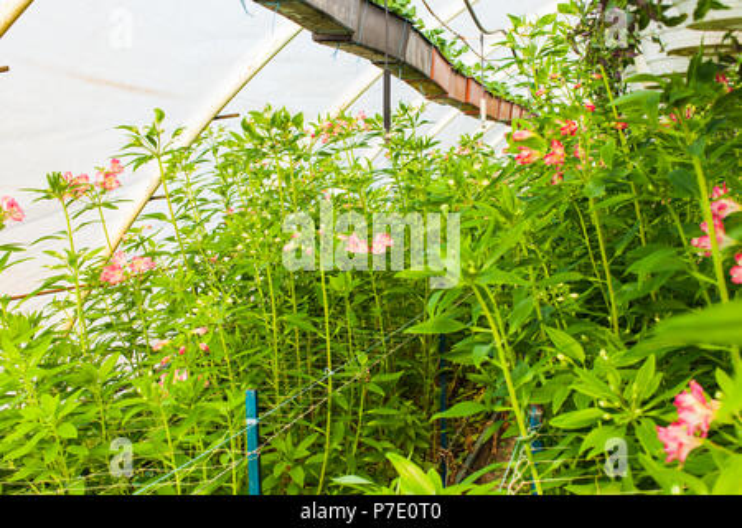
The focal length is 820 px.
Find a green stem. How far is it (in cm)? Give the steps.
Pixel: (327, 381)
Endpoints: (319, 494), (320, 264)
Span in pixels = sqrt((320 - 319)^2 + (494 - 264)^2) = 230 px
Physical span: about 51.0 cm
Depth = focal length * physical span / span in pixels = 820 * 51.0 / 230 = 181.8 cm
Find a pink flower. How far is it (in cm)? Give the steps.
Pixel: (696, 410)
Endpoints: (690, 385), (704, 436)
Span in pixels = sqrt((704 - 690)^2 + (436 - 385)^2) = 53 px
Physical span: about 6.2 cm
Depth = focal length * physical span / span in pixels = 820 * 6.2 / 53 = 95.9 cm
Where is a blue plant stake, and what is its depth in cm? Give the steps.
Pixel: (442, 410)
Endpoints: (441, 335), (444, 485)
Span in pixels = sqrt((444 - 441)^2 + (485 - 335)^2) = 150 px
Physical span: about 42.2 cm
Depth = focal length * physical span / span in pixels = 820 * 42.2 / 150 = 230.7 cm
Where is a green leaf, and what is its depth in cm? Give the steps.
Pixel: (462, 410)
Endpoints: (431, 418), (485, 406)
Span in pixels = sqrt((485 - 431)^2 + (418 - 406)^2) = 55 px
Physical span: about 9.6 cm
Depth = focal length * physical span / span in pixels = 820 * 9.6 / 55 = 143.1 cm
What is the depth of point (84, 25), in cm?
310.1
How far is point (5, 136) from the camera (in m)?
3.14
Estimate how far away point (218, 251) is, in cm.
226.3
